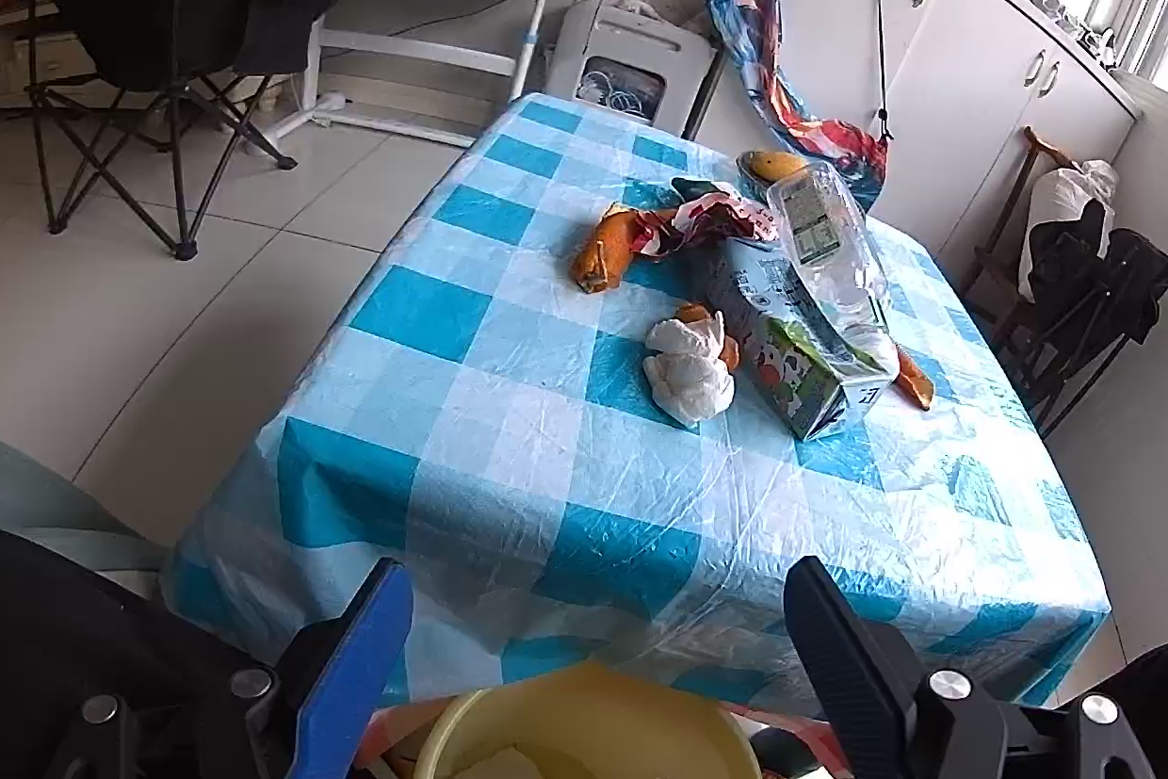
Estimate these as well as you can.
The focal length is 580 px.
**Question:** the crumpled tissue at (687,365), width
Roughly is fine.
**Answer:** 0.04 meters

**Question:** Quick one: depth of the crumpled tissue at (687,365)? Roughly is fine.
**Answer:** 0.26 meters

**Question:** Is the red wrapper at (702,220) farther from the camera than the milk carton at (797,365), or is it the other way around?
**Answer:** the red wrapper

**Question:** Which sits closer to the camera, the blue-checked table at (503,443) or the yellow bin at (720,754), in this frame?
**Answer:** the blue-checked table

